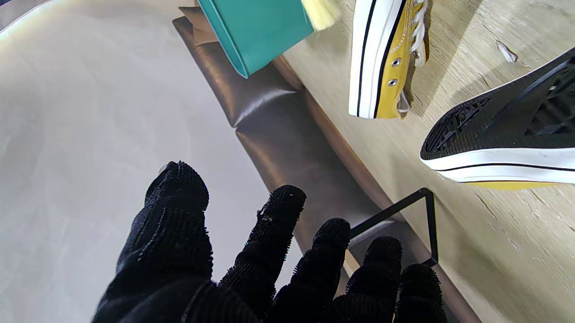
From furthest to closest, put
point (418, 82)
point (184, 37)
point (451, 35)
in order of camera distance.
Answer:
point (184, 37), point (418, 82), point (451, 35)

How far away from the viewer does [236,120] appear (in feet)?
2.206

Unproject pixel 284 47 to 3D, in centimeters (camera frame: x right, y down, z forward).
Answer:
(0.6, -21.3, 42.0)

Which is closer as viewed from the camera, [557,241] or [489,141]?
[489,141]

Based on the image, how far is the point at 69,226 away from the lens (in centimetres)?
58.8

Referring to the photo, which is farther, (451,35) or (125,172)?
(125,172)

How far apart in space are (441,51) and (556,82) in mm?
127

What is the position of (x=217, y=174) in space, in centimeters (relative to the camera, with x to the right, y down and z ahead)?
(-16.1, 0.8, 62.3)

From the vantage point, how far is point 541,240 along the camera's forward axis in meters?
0.227

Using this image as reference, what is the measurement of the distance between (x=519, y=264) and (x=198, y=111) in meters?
0.701

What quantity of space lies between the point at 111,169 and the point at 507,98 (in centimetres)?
75.5

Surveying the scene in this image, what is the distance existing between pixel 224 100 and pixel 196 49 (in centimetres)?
20.0

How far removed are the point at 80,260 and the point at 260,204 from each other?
43.6cm

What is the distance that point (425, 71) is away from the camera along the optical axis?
254mm

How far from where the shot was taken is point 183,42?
751 mm

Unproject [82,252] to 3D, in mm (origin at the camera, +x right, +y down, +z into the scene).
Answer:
(-465, 191, 570)

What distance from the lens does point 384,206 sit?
0.529 m

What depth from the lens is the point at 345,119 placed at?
0.527 m

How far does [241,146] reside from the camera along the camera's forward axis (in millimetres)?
645

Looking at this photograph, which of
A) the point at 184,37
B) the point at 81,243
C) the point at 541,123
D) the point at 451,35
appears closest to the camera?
the point at 541,123

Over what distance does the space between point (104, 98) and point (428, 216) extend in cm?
84.6

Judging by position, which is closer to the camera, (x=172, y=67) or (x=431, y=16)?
(x=431, y=16)

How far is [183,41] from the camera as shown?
751mm
